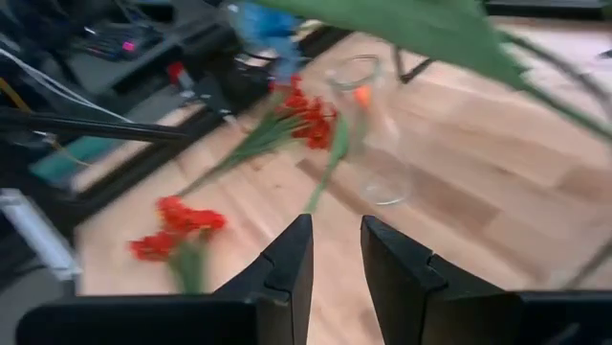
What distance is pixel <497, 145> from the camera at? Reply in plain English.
Looks like 32.5 cm.
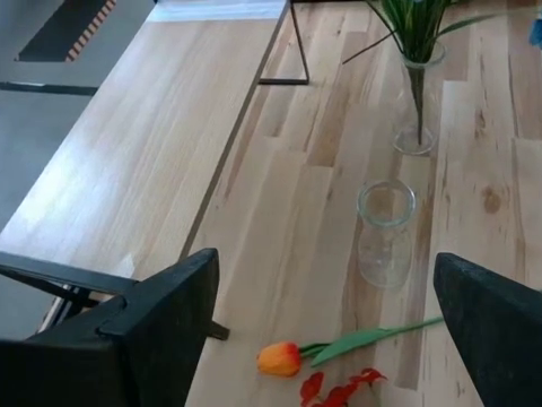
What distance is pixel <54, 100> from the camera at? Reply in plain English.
Looks like 223.0 cm.
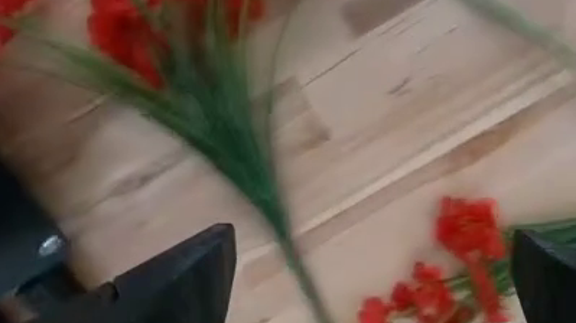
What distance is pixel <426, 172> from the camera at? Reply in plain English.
Looks like 28.4 cm.
